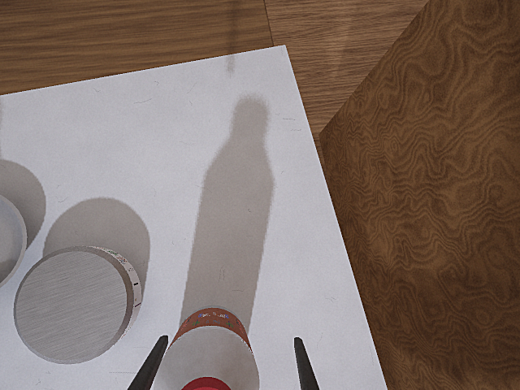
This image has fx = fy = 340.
(1) camera to the bottle at (208, 354) longer than camera to the can at (76, 304)?
a. No
b. Yes
Solution: a. No
(2) Do you think the point at (358, 219) or the point at (140, 342) is closer to the camera?
a. the point at (140, 342)
b. the point at (358, 219)
Solution: a. the point at (140, 342)
(3) Can you see whether the point at (462, 372) or the point at (263, 120) is farther from the camera?
a. the point at (462, 372)
b. the point at (263, 120)
Solution: a. the point at (462, 372)
